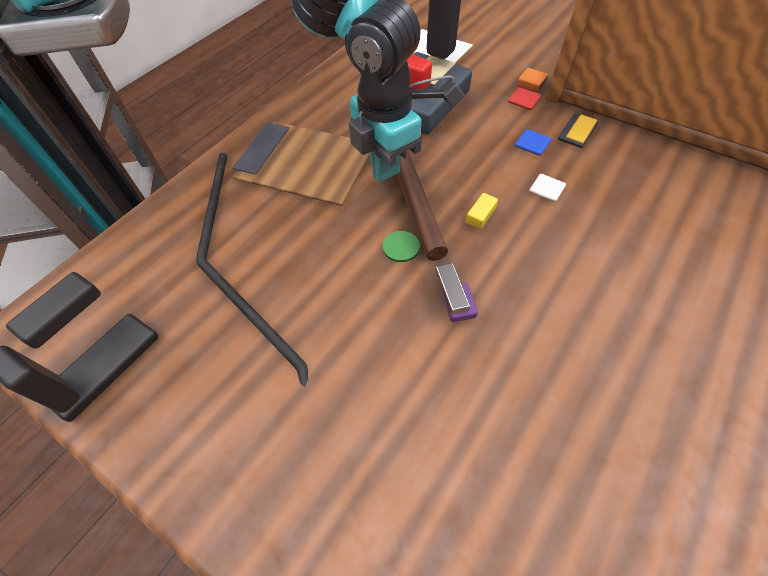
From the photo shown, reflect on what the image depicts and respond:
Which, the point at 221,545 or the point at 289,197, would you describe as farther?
the point at 289,197

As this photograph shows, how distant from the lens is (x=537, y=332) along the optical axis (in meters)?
0.618

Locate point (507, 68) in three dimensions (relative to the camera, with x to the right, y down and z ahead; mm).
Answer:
(278, -494, 976)

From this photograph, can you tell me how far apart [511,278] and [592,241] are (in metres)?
0.159

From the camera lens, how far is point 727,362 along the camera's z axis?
587 millimetres

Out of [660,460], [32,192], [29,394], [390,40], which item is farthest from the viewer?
[32,192]

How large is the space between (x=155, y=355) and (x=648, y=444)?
0.658m

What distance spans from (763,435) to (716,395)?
2.46 inches

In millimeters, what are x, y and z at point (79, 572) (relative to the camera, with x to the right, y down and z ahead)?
(-795, 743, 1133)

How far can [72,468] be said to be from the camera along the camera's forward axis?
4.178 feet

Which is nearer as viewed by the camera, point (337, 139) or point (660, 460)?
point (660, 460)

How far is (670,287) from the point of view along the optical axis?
65.4 cm

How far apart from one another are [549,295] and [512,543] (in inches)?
13.30

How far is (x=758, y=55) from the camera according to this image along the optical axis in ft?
2.210

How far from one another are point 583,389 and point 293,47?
2579mm

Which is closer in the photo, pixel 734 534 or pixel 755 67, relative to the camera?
pixel 734 534

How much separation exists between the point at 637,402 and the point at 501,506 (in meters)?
0.227

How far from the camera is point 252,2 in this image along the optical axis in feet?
9.011

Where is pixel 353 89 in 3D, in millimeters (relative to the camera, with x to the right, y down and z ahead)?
(-66, -432, 945)

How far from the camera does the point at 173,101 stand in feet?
7.358

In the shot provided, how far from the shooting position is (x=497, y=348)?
606 mm

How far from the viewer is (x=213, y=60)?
2.445 meters

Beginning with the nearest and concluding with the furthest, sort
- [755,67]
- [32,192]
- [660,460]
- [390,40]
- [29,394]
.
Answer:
[390,40] → [29,394] → [660,460] → [755,67] → [32,192]
